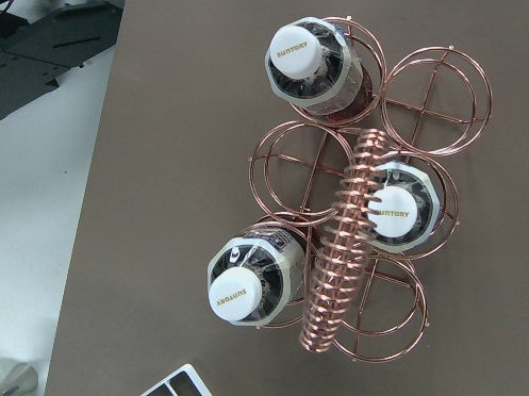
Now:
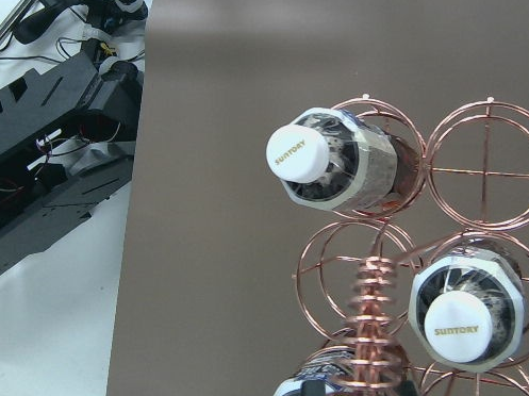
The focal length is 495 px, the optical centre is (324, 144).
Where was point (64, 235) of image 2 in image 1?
[23, 105]
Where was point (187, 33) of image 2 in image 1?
out of view
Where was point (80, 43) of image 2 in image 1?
out of view
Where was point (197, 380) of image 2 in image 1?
[178, 280]
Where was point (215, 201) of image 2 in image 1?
[220, 74]
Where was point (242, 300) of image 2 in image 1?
[241, 194]
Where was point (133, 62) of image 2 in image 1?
out of view
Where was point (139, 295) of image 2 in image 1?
[116, 176]
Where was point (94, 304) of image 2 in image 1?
[54, 190]
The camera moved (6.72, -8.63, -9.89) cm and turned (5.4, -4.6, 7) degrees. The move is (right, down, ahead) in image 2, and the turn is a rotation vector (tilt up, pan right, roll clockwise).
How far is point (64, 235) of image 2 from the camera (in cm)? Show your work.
Match in image 1: (23, 105)
Lens distortion: small
Corrected for the turn = (23, 105) rotated by (-5.4, 4.6, -7) degrees = (75, 185)
Shift in y = 185 - 235 = -50 px
Pixels from centre = 185 - 144 = 41 px
Depth = (focal length · move down - pixels from centre · move ahead) / shift = (495 · (-8.63) - 41 · (-9.89)) / (-50) = (-4271.85 - (-405.49)) / (-50) = -3866.36 / (-50) = 77.3 cm
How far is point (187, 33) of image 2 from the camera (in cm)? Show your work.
Match in image 1: out of view, so can't triangulate
Estimated depth ≈ 65.7 cm
